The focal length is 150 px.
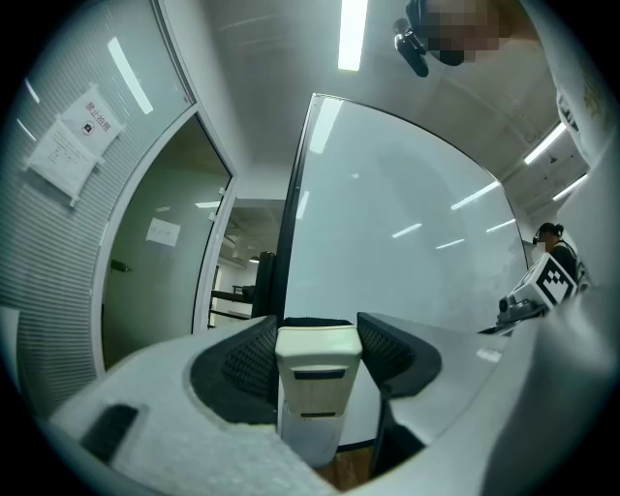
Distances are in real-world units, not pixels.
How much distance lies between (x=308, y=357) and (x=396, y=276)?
19.8 cm

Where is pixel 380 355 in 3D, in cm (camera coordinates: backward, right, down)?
(-6.4, 3.6, 5.8)

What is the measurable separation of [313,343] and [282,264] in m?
0.13

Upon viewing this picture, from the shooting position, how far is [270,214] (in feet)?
8.02

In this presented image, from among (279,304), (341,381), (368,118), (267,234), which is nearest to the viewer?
(341,381)

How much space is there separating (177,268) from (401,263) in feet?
5.08

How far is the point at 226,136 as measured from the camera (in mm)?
1221

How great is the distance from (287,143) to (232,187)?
990 mm

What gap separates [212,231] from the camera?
1.37 meters

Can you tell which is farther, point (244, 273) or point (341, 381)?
point (244, 273)

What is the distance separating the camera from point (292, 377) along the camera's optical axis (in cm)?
6.8

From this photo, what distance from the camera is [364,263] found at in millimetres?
211

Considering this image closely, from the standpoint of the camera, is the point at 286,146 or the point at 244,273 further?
the point at 244,273

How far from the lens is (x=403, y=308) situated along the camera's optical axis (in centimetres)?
19.8

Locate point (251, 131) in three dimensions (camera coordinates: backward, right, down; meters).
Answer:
(-1.629, -0.850, -1.606)

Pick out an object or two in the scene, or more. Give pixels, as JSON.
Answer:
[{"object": "cream rectangular plastic eraser", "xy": [318, 388]}]

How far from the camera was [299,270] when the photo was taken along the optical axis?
196 millimetres

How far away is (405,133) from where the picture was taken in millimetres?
352
